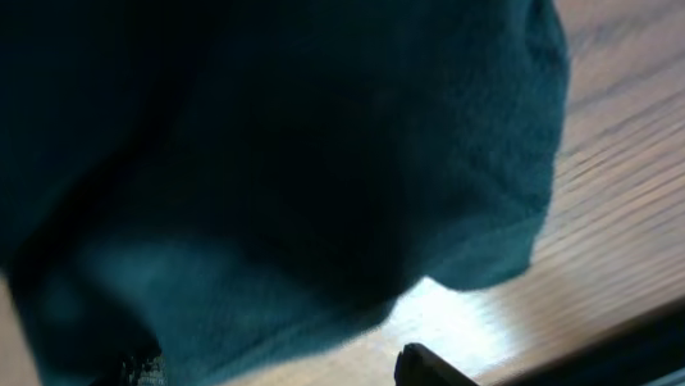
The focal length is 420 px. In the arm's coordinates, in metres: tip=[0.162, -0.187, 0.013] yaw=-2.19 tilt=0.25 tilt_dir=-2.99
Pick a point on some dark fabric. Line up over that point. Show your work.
Dark fabric: at (223, 155)
Spot straight below the gripper: (264, 293)
Error right in the image ~ -0.008 m
Error up in the image ~ 0.041 m
Image right, in the arm's axes = (cos(yaw), sin(yaw)) = (cos(-2.19), sin(-2.19)) = (-0.580, -0.814)
Image up, in the arm's axes = (-sin(yaw), cos(yaw)) = (0.814, -0.580)
Move = error right * image right + error up * image up = -0.008 * (-0.580, -0.814) + 0.041 * (0.814, -0.580) = (0.038, -0.017) m
Goal = tip + move = (0.162, -0.187) + (0.038, -0.017) = (0.200, -0.204) m
Length of the move = sqrt(0.038**2 + (-0.017)**2) = 0.042 m
Already lined up (within 0.02 m)? 0.042 >= 0.02, so no
